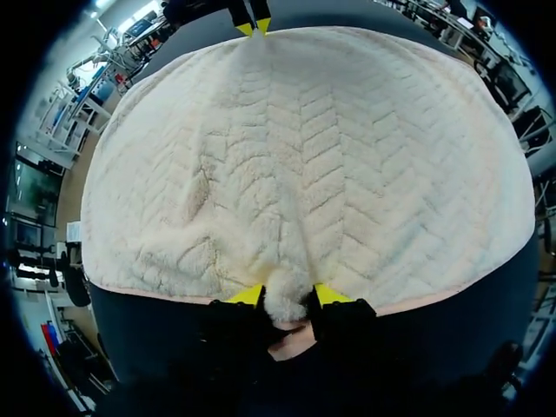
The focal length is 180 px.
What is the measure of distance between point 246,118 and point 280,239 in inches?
3.50

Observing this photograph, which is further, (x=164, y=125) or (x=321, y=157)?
(x=164, y=125)

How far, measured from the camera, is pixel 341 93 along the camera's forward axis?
0.12 meters

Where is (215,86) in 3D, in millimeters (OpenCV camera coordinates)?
(-66, -121, 132)

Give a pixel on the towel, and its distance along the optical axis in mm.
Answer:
[304, 156], 111 mm

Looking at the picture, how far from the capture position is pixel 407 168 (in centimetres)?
10.3

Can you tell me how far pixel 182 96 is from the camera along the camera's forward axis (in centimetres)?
13.7

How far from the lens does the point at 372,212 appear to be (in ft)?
0.33

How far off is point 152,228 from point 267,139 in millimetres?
107

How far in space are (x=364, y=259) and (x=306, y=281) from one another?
3.6 centimetres

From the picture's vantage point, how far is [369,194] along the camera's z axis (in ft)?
0.34

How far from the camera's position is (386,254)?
0.314 ft

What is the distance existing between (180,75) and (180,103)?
0.234ft

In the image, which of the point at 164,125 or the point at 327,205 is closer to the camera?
the point at 327,205

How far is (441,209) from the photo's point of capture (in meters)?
0.09

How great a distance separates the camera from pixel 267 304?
3.77 inches

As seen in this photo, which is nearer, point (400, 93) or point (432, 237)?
point (432, 237)

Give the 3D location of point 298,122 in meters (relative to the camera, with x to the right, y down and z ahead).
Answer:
(0.009, -0.064, 0.115)
